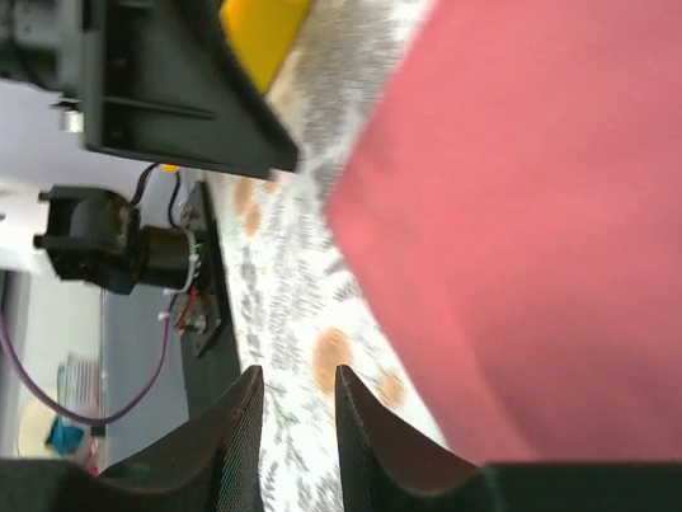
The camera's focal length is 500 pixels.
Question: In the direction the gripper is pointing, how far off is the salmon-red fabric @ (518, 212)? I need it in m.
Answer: 0.064 metres

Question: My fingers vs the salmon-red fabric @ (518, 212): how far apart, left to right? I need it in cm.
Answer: right by 8.0 centimetres

